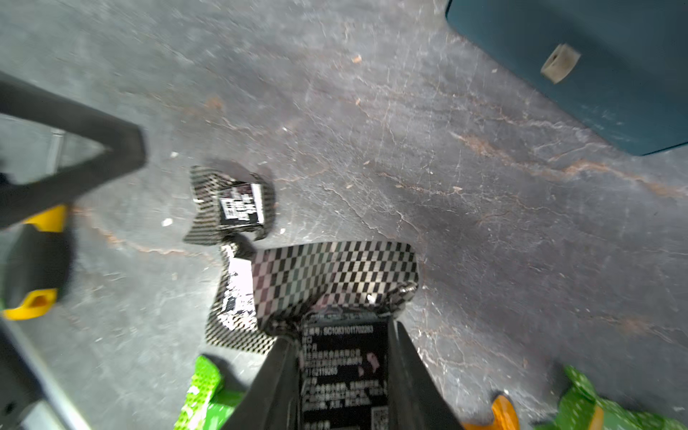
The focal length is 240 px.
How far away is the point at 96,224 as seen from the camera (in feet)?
0.737

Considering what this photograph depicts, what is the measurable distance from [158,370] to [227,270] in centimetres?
9.8

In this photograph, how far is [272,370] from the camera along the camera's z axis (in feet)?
0.228

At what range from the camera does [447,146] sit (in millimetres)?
206

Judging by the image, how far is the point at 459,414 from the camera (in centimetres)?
17.8

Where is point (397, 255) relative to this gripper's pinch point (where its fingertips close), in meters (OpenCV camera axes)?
(0.024, -0.032, 0.006)

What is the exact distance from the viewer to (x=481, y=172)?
20.1cm

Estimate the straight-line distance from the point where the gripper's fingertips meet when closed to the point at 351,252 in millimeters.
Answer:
34

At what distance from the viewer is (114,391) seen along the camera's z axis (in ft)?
0.664

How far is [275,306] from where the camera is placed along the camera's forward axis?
0.088 metres

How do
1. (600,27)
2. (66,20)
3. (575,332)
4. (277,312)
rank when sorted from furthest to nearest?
(66,20) → (575,332) → (600,27) → (277,312)

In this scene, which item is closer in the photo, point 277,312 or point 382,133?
point 277,312

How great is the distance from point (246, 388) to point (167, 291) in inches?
4.04

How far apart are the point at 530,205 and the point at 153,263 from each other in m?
0.324

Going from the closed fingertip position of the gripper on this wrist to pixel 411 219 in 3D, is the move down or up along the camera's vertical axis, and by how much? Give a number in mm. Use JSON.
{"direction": "up", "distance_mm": 42}

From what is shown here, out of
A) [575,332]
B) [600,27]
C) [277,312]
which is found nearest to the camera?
[277,312]

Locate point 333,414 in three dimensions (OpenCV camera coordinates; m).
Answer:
(-0.002, 0.065, 0.081)

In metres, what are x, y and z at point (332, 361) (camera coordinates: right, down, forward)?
(-0.002, 0.050, 0.084)

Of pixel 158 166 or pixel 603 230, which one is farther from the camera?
pixel 158 166

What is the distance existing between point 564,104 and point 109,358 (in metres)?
0.428

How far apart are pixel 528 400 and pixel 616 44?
22.7 centimetres

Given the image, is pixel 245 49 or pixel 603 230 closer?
pixel 603 230

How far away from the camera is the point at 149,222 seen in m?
0.221

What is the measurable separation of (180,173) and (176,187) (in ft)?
0.042

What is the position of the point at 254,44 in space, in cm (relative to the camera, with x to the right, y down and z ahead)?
(-8.2, -14.9, 23.6)

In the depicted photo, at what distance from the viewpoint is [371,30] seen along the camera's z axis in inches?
8.94

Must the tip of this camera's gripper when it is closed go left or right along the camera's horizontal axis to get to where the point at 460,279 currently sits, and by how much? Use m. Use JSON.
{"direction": "right", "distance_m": 0.096}
